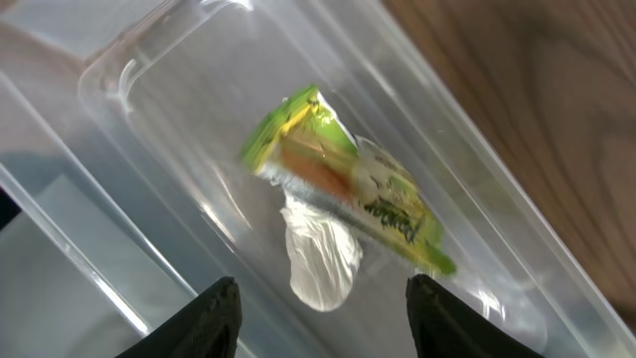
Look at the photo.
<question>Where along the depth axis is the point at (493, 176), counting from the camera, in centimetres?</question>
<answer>around 21.9 centimetres</answer>
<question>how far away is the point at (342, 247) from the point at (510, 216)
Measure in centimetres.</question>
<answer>around 12.3 centimetres</answer>
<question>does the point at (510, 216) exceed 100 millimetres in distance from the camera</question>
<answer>yes</answer>
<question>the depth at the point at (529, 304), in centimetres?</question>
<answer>around 22.3 centimetres</answer>
